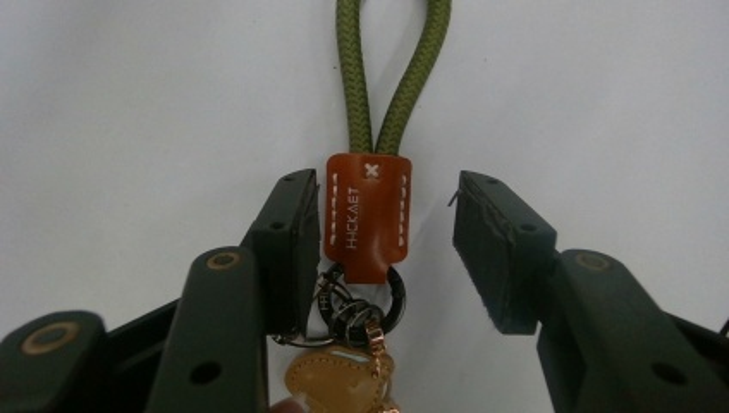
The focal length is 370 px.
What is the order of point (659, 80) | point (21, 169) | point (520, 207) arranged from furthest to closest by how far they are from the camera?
point (659, 80), point (21, 169), point (520, 207)

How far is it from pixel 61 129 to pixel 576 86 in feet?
0.537

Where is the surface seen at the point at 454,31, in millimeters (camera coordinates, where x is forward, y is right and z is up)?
(119, 29, 56)

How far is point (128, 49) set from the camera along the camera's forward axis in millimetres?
106

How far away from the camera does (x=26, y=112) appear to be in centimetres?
10.5

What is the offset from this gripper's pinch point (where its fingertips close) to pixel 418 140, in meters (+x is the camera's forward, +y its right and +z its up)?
(0.015, 0.013, 0.017)

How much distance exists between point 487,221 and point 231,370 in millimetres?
61

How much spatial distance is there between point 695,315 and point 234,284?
0.590 feet

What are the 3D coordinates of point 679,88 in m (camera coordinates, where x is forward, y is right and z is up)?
(0.134, 0.114, 0.043)

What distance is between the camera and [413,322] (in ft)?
0.431

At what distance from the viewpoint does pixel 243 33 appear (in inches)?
4.35

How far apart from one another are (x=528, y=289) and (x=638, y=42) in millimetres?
111

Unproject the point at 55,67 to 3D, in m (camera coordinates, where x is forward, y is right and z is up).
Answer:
(0.104, -0.087, 0.039)

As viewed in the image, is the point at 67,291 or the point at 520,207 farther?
the point at 67,291

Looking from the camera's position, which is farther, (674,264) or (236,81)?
(674,264)

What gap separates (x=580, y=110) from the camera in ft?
0.425

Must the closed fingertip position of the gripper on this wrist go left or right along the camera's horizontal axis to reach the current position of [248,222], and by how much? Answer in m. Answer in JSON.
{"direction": "left", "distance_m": 0.042}

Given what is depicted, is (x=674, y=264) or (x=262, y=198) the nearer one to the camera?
(x=262, y=198)

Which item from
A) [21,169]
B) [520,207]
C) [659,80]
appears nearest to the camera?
[520,207]

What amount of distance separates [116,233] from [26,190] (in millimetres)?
26

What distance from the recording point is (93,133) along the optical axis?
108 millimetres

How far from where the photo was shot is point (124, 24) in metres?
0.105

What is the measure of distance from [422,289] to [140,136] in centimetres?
10.2

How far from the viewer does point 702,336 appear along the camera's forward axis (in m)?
0.062

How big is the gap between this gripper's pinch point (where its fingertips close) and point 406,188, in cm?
1.0

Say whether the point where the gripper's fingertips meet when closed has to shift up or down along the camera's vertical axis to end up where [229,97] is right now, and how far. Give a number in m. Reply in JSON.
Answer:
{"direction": "up", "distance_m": 0.028}

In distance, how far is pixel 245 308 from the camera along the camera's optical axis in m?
0.061
